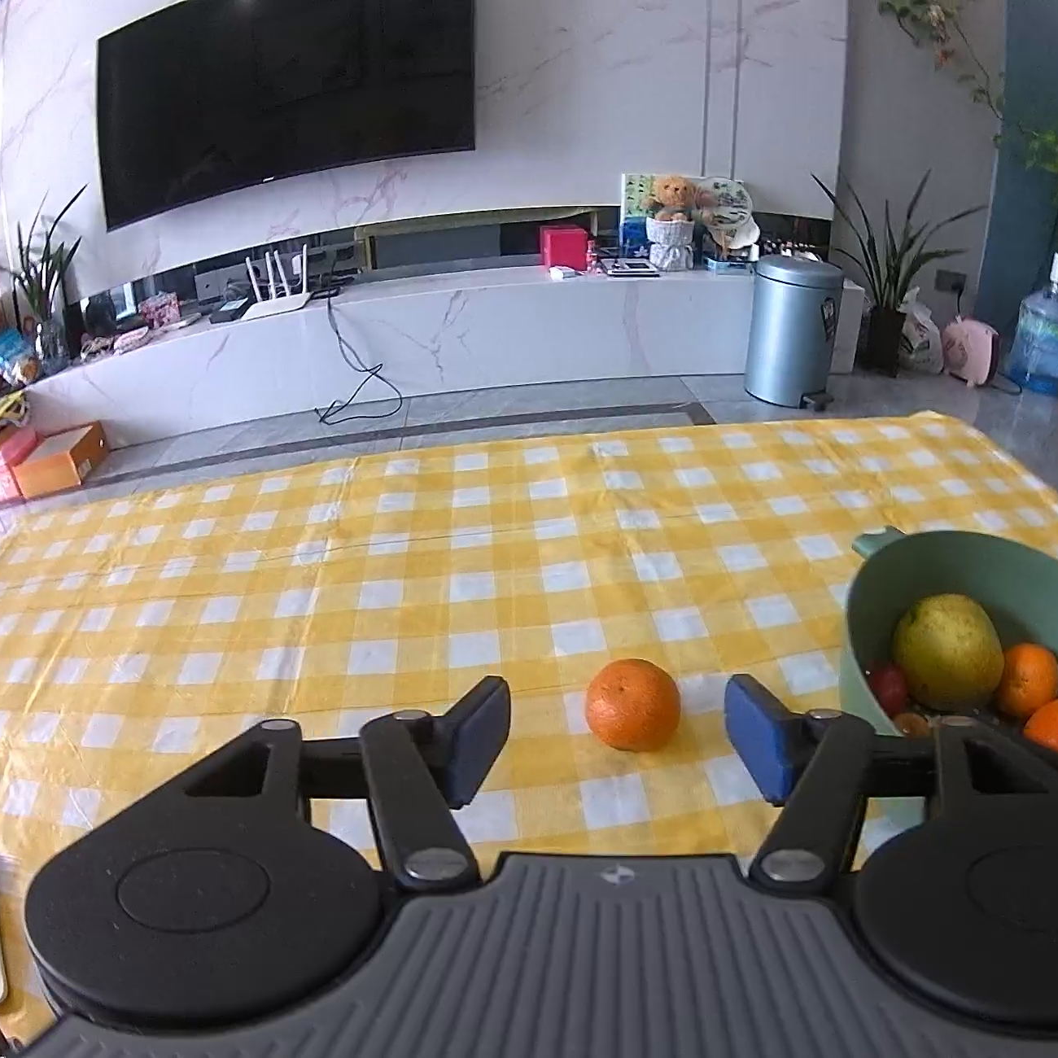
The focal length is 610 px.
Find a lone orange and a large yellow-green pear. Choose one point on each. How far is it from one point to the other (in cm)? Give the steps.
Lone orange: pixel (632, 704), depth: about 28.1 cm
Large yellow-green pear: pixel (948, 651), depth: about 28.3 cm
Offset in the image plane: about 16.9 cm
Depth offset = 28.3 - 28.1 = 0.2 cm
Distance = sqrt(offset in the image plane^2 + depth offset^2) = sqrt(16.9^2 + 0.2^2) = 16.9 cm
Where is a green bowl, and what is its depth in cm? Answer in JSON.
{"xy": [899, 570], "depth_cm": 31.1}
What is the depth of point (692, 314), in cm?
169.5
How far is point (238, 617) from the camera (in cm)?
36.3
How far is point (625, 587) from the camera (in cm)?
40.1
